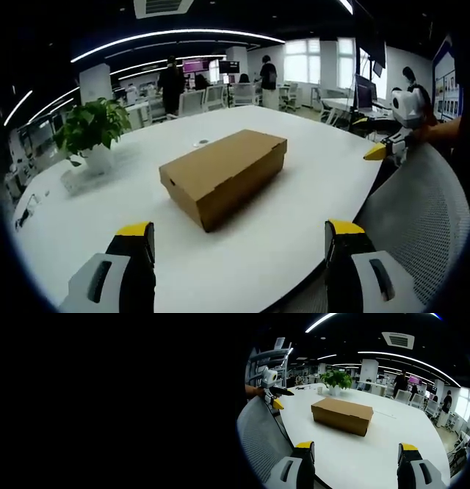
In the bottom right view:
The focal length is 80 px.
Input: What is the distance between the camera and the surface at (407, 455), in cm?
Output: About 6.1 cm
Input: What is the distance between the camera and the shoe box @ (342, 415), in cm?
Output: About 31.9 cm
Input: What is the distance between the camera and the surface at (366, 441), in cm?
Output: About 30.7 cm
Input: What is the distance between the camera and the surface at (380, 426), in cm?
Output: About 42.0 cm
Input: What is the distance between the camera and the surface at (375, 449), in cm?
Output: About 27.2 cm
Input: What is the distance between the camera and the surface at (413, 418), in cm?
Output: About 56.9 cm
